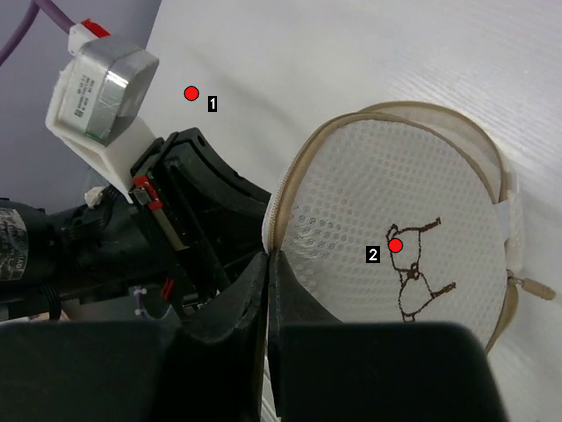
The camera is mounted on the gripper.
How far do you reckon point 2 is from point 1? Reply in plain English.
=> Approximately 38.5 centimeters.
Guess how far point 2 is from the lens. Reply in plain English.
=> The depth is 17.1 centimeters.
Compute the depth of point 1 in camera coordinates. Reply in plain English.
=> Estimated at 46.3 centimeters.
